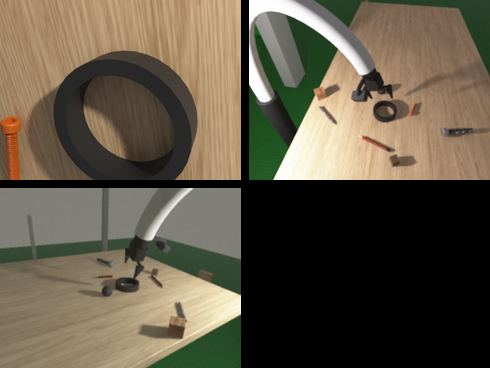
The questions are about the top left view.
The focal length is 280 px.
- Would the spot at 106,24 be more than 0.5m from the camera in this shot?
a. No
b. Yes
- a
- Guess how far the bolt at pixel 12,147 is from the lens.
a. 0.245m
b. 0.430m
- a
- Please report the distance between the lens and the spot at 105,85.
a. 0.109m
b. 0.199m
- b
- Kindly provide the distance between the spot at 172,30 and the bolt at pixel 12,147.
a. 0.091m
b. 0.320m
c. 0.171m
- c
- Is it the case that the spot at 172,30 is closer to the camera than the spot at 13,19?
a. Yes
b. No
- a
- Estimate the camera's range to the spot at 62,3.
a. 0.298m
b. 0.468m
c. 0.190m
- c
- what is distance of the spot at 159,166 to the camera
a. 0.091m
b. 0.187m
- b
